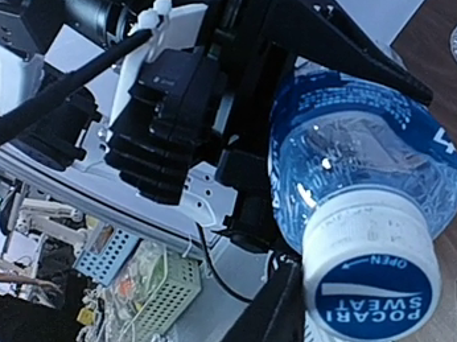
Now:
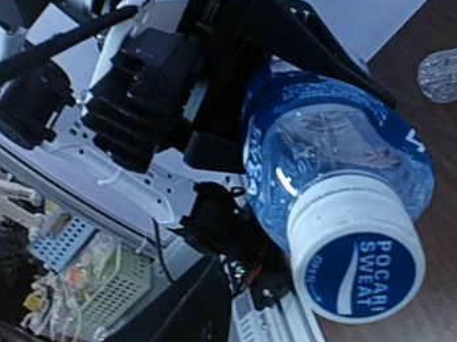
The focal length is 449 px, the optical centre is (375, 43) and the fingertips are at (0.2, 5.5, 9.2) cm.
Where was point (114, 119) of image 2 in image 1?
[139, 156]
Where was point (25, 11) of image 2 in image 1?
[39, 37]
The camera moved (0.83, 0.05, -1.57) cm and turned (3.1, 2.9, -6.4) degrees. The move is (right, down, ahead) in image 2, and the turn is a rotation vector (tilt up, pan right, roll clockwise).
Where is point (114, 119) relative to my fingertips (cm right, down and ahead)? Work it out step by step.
Same point in image 1: (139, 156)
Lens distortion: too large to triangulate
Estimated depth ~ 11.1 cm
Right of the camera ~ -7.4 cm
Down from the camera ~ 2.1 cm
From the fingertips = (right, down, depth) - fingertips = (-7.4, 2.1, 11.1) - (0.2, 5.5, 9.2) = (-7.6, -3.4, 1.9) cm
Between the fingers? no
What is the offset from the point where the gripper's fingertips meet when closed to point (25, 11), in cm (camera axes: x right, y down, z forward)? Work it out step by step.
Same point in image 1: (39, 37)
Lens distortion: too large to triangulate
Estimated depth ~ 20.4 cm
Right of the camera ~ -20.2 cm
Down from the camera ~ -1.9 cm
From the fingertips = (right, down, depth) - fingertips = (-20.2, -1.9, 20.4) - (0.2, 5.5, 9.2) = (-20.4, -7.4, 11.2) cm
Between the fingers? no
